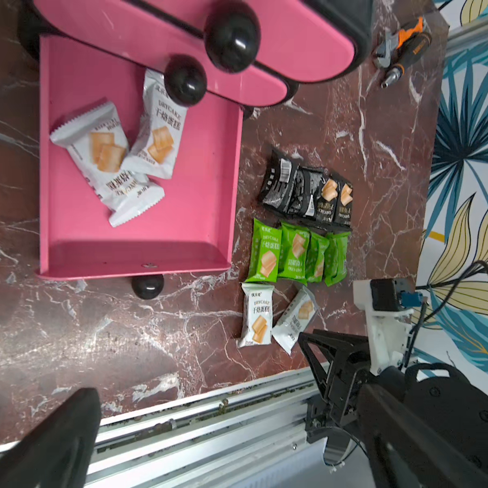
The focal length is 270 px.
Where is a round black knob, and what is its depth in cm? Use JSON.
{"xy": [233, 33], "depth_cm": 13.6}
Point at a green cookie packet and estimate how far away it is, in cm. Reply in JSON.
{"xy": [336, 271], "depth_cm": 44.0}
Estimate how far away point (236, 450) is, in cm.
37.4
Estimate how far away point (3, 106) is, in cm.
21.2
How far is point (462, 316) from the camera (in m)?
0.630
